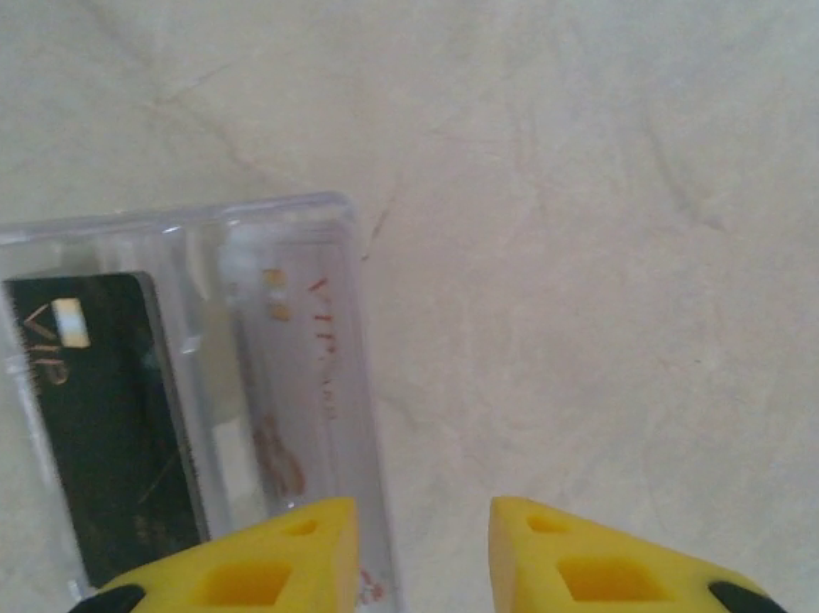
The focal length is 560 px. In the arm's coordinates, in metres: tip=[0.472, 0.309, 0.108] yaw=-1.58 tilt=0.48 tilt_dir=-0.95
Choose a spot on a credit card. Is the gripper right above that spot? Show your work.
Credit card: pixel (91, 329)
Spot straight below the gripper: (312, 383)
Gap right in the image ≈ -0.053 m
Gap up in the image ≈ 0.029 m
Image right, in the arm's axes = (cos(yaw), sin(yaw)) = (cos(-1.58), sin(-1.58)) = (-0.009, -1.000)
Image up, in the arm's axes = (-sin(yaw), cos(yaw)) = (1.000, -0.009)
Move = gap right × image right + gap up × image up = -0.053 × (-0.009, -1.000) + 0.029 × (1.000, -0.009) = (0.029, 0.053) m
Target = tip + move = (0.472, 0.309) + (0.029, 0.053) = (0.501, 0.362) m
Length of the move = √(0.029² + 0.053²) = 0.060 m
Lined up (within 0.02 m)? 0.060 ≥ 0.02, so no
